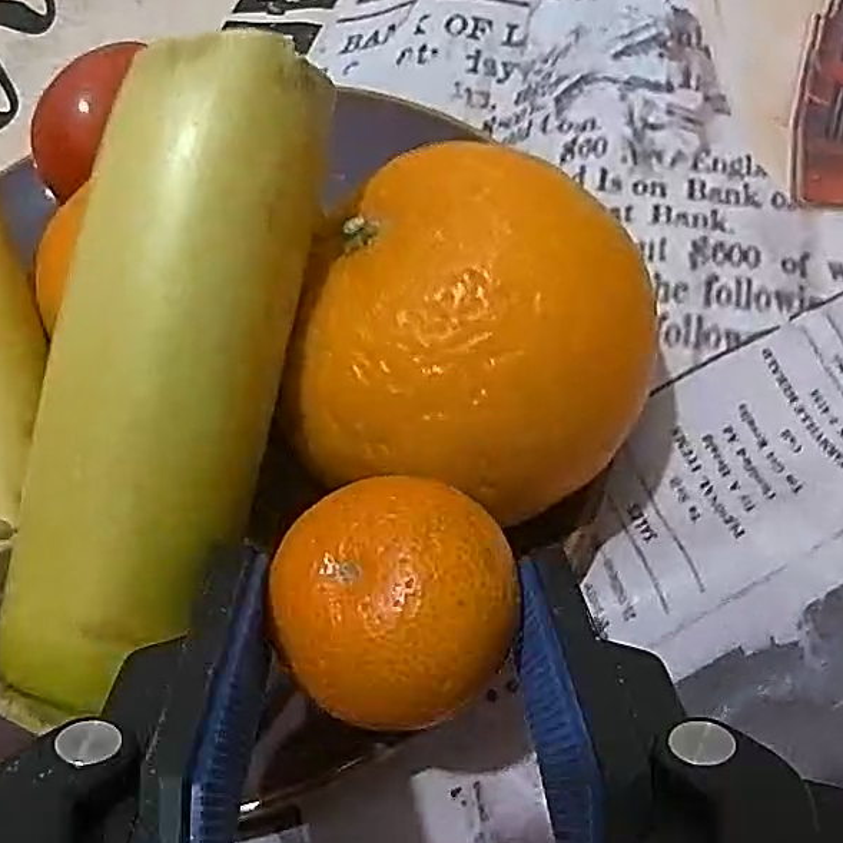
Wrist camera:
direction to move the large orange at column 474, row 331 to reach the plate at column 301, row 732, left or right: left
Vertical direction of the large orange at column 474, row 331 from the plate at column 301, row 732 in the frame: up
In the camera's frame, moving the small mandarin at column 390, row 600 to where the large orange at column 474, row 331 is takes 1.2 centimetres to the right, 3.2 centimetres up and 2.1 centimetres forward.
